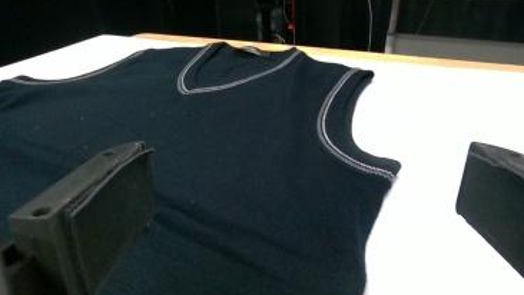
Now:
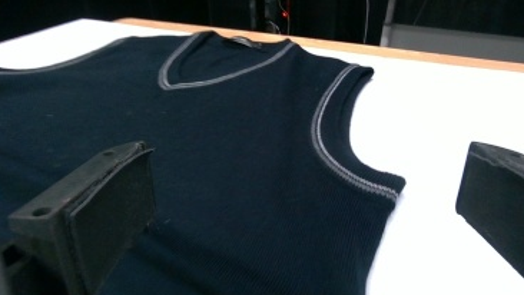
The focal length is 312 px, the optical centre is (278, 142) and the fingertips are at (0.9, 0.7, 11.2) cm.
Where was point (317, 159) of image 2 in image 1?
[322, 148]
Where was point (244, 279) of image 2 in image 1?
[261, 243]
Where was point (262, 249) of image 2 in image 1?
[276, 220]
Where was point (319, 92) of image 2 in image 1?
[324, 93]
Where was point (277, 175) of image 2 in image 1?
[287, 162]
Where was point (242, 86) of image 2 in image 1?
[253, 90]
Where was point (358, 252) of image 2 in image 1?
[359, 221]
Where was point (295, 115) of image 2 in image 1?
[302, 112]
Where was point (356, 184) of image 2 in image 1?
[357, 167]
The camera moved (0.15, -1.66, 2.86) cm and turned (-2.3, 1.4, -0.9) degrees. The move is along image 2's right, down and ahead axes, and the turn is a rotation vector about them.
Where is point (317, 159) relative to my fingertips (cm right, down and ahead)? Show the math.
Same point in image 1: (322, 148)
Lens distortion: small
Without the rotation = (322, 148) rotated by (2.3, -1.4, 0.9) degrees = (314, 136)
Shift in y = 136 - 159 = -23 px
Pixels from centre = 136 - 142 = -6 px
Depth = (focal length * move down - pixels from centre * move ahead) / shift = (312 * (-1.66) - (-6) * 2.86) / (-23) = (-517.92 - (-17.16)) / (-23) = -500.76 / (-23) = 21.8 cm
Right of the camera = (x - centre x) * depth / focal length = (317 - 278) * 21.8 / 312 = 2.7 cm
Down from the camera = (y - centre y) * depth / focal length = (159 - 142) * 21.8 / 312 = 1.2 cm
Offset = (right, down, depth) - fingertips = (2.7, 1.2, 21.8) - (0.9, 0.7, 11.2) = (1.8, 0.5, 10.6) cm
Is that point where the fingertips would close? no
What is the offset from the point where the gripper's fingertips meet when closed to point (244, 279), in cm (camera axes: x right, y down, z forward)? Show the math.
Same point in image 1: (261, 243)
Lens distortion: small
Without the rotation = (261, 243) rotated by (2.3, -1.4, 0.9) degrees = (252, 229)
Shift in y = 229 - 279 = -50 px
Pixels from centre = 229 - 142 = 87 px
Depth = (focal length * move down - pixels from centre * move ahead) / shift = (312 * (-1.66) - 87 * 2.86) / (-50) = (-517.92 - 248.82) / (-50) = -766.74 / (-50) = 15.3 cm
Right of the camera = (x - centre x) * depth / focal length = (244 - 278) * 15.3 / 312 = -1.7 cm
Down from the camera = (y - centre y) * depth / focal length = (279 - 142) * 15.3 / 312 = 6.7 cm
Offset = (right, down, depth) - fingertips = (-1.7, 6.7, 15.3) - (0.9, 0.7, 11.2) = (-2.6, 6.0, 4.1) cm
Is that point where the fingertips would close? no
